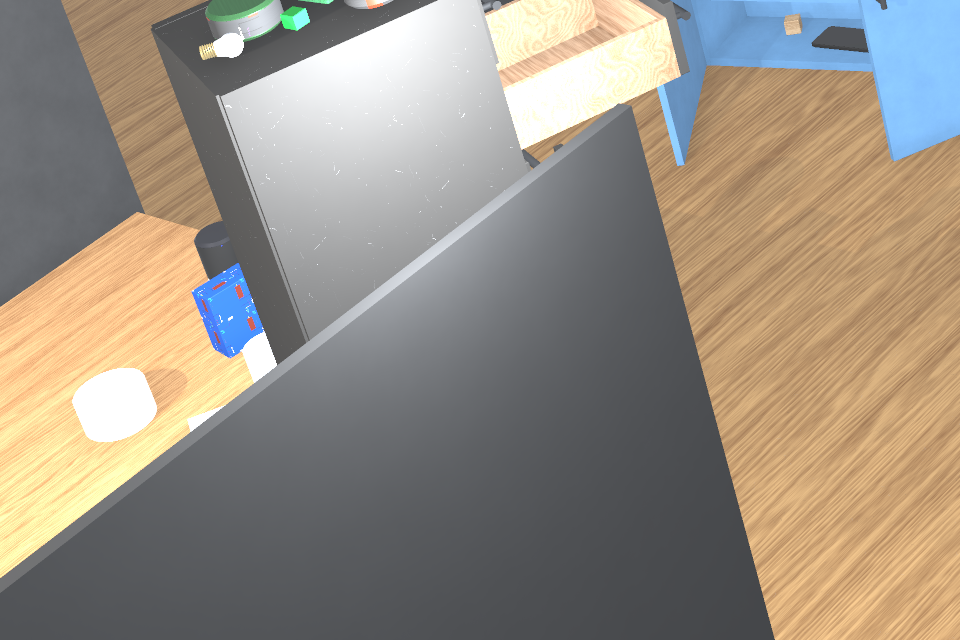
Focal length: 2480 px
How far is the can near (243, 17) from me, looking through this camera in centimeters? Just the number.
276

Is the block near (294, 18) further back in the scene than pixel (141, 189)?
no

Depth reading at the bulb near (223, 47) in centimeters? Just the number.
274

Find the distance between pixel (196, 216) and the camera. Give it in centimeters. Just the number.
517

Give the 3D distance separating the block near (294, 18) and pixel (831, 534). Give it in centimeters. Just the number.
138

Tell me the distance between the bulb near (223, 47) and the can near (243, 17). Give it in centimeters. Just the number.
5

